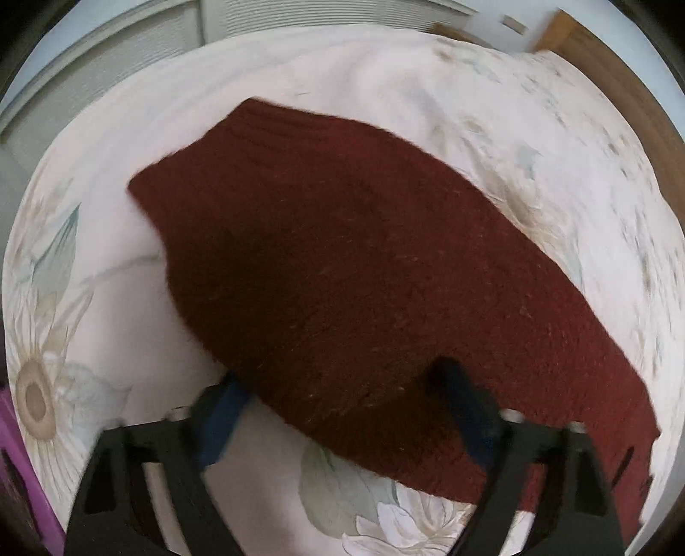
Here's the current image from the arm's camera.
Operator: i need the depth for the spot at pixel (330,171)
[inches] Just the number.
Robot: 5.3
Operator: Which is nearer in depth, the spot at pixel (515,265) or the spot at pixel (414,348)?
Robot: spot at pixel (414,348)
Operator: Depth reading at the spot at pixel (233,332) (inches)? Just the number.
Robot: 4.1
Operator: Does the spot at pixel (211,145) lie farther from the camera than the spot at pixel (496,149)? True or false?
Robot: False.
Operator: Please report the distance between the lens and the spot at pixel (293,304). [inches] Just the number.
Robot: 4.4
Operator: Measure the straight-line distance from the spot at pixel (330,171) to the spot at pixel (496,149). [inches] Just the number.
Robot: 7.1
